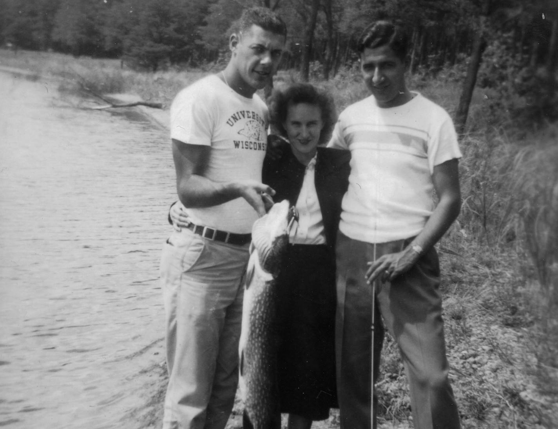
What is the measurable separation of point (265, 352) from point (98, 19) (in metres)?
9.86

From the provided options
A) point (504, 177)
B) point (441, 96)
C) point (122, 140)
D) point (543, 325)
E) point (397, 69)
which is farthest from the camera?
point (122, 140)

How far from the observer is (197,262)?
2797 millimetres

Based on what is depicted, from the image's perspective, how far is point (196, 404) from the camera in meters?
2.86

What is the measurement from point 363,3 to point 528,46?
9.14 metres

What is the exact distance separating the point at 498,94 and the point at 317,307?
5.52 feet

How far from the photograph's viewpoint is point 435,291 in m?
2.55

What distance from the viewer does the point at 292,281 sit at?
2777 millimetres

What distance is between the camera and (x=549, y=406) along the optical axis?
2.46 meters

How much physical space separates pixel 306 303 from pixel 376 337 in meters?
0.40

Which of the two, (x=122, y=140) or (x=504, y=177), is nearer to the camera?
(x=504, y=177)

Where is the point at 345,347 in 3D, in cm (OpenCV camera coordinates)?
(34, 68, 273)

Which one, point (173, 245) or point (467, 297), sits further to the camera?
point (467, 297)

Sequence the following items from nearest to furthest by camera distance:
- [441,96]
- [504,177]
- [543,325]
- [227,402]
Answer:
[543,325] < [227,402] < [504,177] < [441,96]

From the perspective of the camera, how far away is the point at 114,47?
12922 mm

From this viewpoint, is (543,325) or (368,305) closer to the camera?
(543,325)

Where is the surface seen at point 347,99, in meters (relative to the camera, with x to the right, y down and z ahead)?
(1.51, -2.53, 11.73)

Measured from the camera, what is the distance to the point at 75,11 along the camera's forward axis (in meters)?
8.38

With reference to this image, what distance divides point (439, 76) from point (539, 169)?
17.3m

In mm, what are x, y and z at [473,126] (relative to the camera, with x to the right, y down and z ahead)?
(2871, -1292, 7863)

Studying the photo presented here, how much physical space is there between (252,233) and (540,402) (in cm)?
175

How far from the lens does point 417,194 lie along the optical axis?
254 cm

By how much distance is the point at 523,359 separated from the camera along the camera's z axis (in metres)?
3.48
